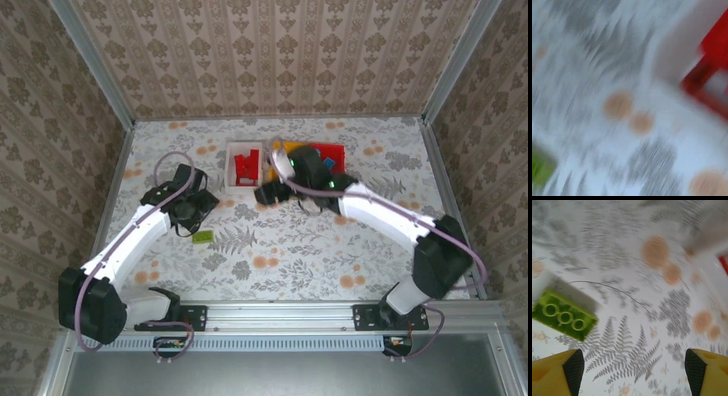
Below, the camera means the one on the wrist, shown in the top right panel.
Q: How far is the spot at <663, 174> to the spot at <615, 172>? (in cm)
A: 5.4 centimetres
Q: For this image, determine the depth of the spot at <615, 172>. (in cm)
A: 30.4 centimetres
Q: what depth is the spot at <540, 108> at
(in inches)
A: 15.1 inches
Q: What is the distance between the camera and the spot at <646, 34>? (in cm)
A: 38.2 centimetres
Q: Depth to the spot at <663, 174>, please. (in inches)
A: 11.3 inches
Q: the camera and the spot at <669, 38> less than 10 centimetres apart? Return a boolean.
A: False
